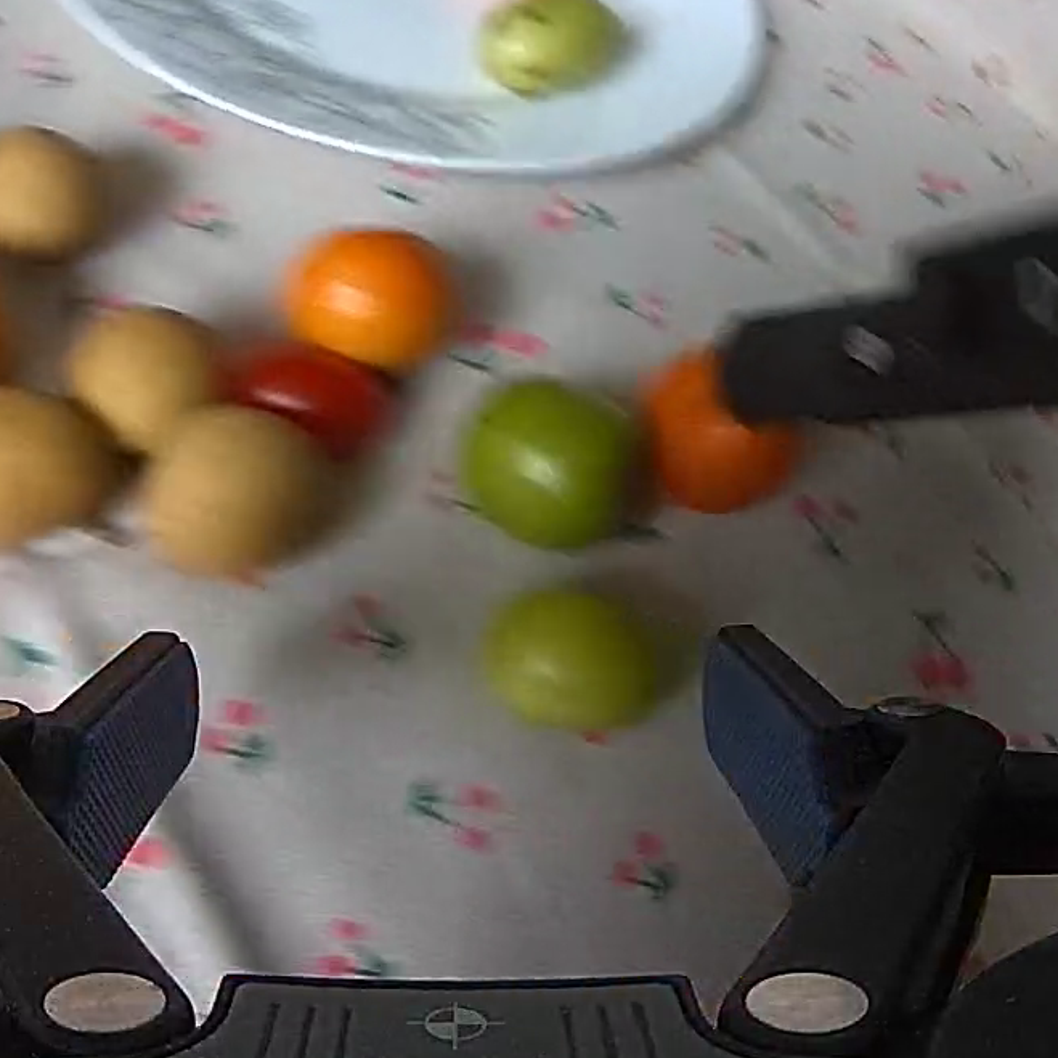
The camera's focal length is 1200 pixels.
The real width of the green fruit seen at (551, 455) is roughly 2.8 centimetres.
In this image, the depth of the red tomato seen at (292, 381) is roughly 21.0 centimetres.
